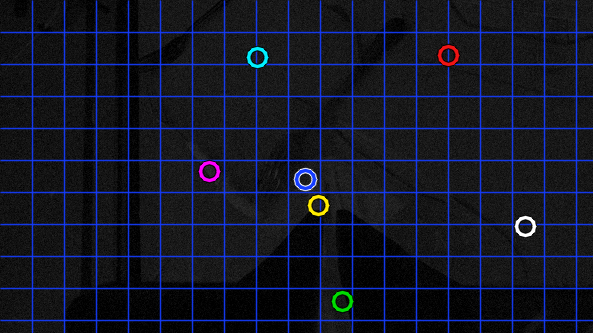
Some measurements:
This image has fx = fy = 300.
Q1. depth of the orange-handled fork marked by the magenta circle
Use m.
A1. 0.291

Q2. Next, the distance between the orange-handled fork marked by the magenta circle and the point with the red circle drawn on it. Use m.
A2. 0.237

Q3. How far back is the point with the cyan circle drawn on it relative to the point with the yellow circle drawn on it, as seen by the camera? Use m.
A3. 0.063

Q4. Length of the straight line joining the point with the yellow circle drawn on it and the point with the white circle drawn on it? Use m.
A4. 0.151

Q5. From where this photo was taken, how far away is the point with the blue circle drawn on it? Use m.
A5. 0.272

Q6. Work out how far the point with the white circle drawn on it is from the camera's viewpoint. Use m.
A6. 0.212

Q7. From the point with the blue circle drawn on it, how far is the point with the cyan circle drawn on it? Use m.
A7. 0.142

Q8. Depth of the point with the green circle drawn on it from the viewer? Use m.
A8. 0.245

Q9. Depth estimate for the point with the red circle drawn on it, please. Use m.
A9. 0.248

